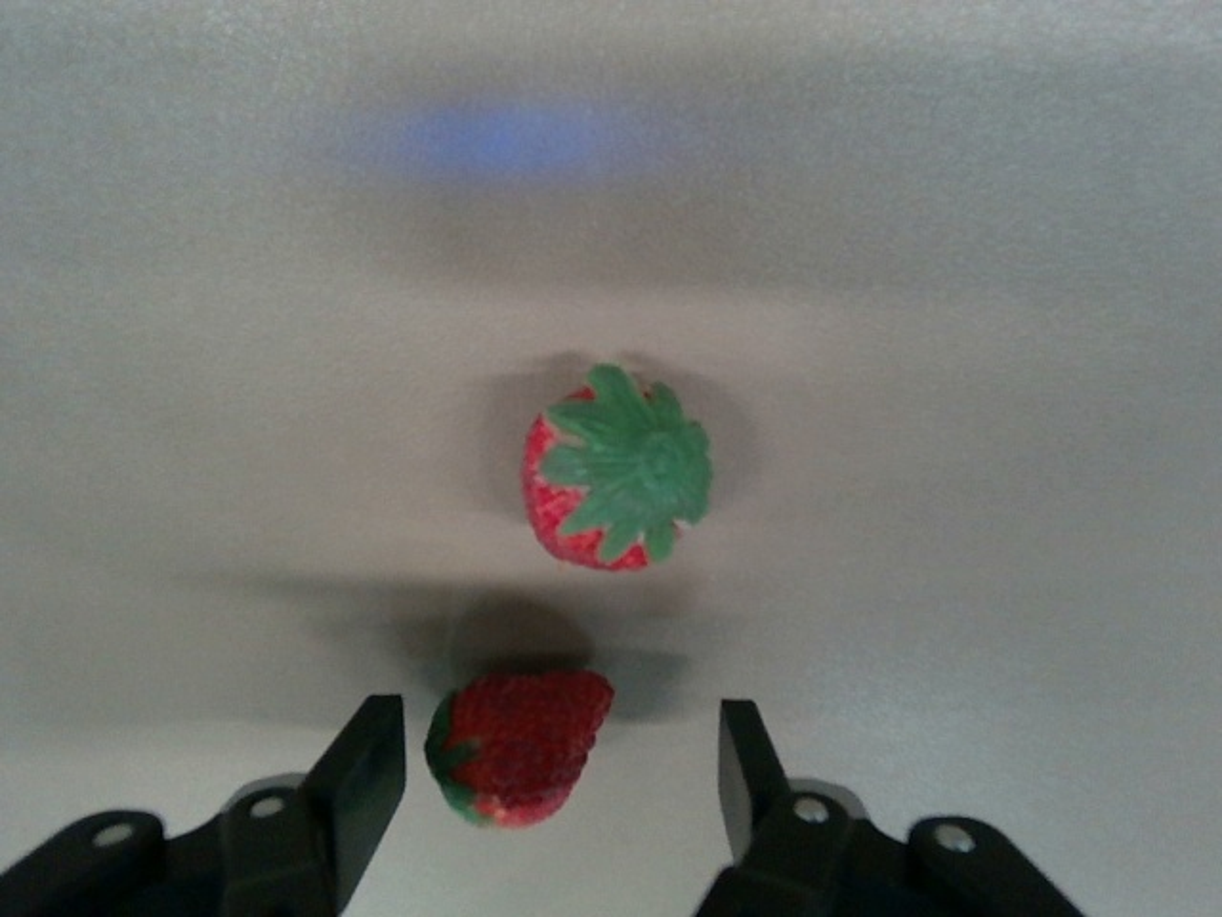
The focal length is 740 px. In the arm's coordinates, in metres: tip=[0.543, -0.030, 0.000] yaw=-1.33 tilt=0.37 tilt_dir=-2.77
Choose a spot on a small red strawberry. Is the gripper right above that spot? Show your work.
Small red strawberry: pixel (510, 736)
Where the gripper would land: (567, 730)
Offset right in the image ≈ -0.010 m
Offset up in the image ≈ 0.013 m
Image right, in the arm's axes = (cos(yaw), sin(yaw)) = (cos(-1.33), sin(-1.33)) = (0.238, -0.971)
Image up, in the arm's axes = (-sin(yaw), cos(yaw)) = (0.971, 0.238)
Move = offset right × image right + offset up × image up = -0.010 × (0.238, -0.971) + 0.013 × (0.971, 0.238) = (0.010, 0.013) m
Target = tip + move = (0.543, -0.030) + (0.010, 0.013) = (0.553, -0.017) m
Distance to move = √(0.010² + 0.013²) = 0.016 m
Lined up (within 0.02 m)? 0.016 < 0.02, so yes
